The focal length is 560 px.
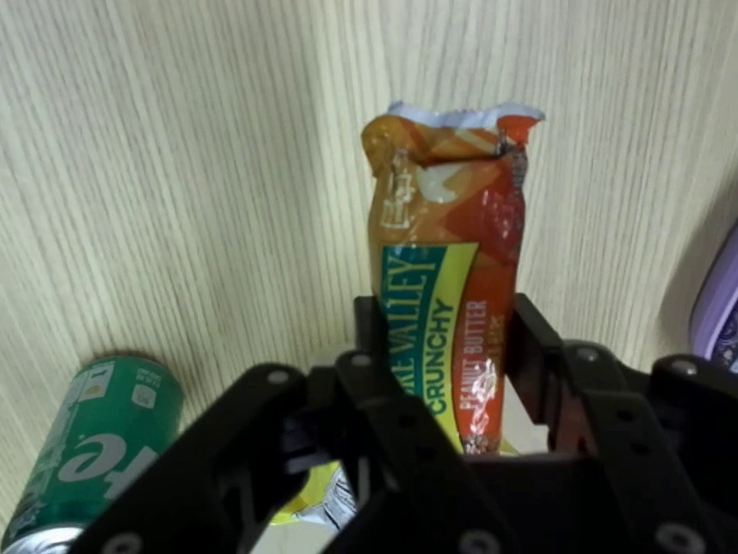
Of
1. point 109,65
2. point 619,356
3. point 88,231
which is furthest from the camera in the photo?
point 619,356

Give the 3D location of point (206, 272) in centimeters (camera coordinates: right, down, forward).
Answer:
(-7.9, -0.2, 26.8)

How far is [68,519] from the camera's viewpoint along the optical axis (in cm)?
19.5

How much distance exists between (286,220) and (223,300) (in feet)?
0.174

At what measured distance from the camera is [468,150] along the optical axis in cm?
13.9

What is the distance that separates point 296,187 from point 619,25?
0.519 feet

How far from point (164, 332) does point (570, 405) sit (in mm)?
219

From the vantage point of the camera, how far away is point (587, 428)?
0.322 feet

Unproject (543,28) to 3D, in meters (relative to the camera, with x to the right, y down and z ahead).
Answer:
(0.075, -0.107, 0.244)

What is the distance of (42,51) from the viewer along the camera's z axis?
0.682ft

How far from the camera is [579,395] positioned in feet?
0.349

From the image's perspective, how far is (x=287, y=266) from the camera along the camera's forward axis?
0.901ft

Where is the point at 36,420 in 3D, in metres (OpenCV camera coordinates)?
(-0.176, 0.076, 0.289)

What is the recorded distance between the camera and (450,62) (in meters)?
0.242

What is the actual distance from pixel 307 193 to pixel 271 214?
0.020 metres

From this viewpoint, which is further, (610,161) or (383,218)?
(610,161)

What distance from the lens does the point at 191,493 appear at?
0.086 meters

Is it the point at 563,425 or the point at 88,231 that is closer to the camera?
the point at 563,425

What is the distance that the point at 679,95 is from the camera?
10.74 inches

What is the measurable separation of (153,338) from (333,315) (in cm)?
9.2

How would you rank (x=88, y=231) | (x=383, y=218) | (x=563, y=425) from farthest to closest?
(x=88, y=231) > (x=383, y=218) > (x=563, y=425)

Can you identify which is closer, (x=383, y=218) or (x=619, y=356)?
(x=383, y=218)

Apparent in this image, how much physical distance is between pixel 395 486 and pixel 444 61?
203mm
